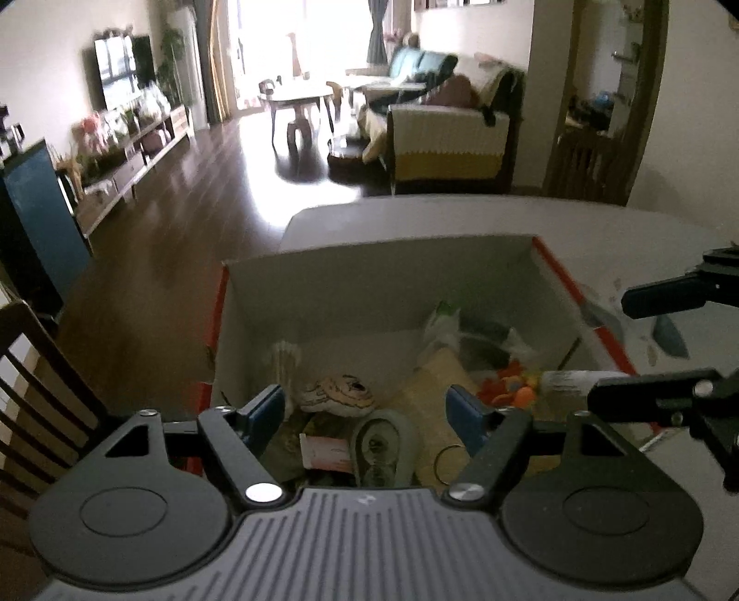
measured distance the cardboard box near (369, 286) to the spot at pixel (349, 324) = 0.048 m
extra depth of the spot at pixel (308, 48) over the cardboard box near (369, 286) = 3.096 m
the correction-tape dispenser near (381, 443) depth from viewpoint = 0.237 m
